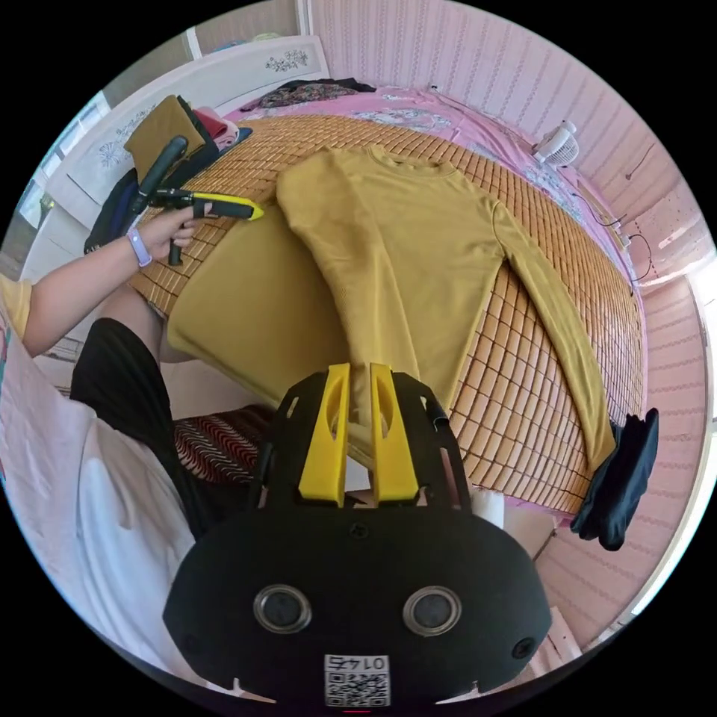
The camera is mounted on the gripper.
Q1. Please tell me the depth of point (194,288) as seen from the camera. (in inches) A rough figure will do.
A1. approx. 10 in

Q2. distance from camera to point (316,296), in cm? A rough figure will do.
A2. approx. 27 cm

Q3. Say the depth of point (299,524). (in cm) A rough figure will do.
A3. approx. 4 cm

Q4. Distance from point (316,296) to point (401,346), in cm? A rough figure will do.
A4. approx. 13 cm

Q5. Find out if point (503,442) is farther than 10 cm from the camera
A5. yep

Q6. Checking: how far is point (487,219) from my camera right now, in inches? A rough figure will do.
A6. approx. 12 in

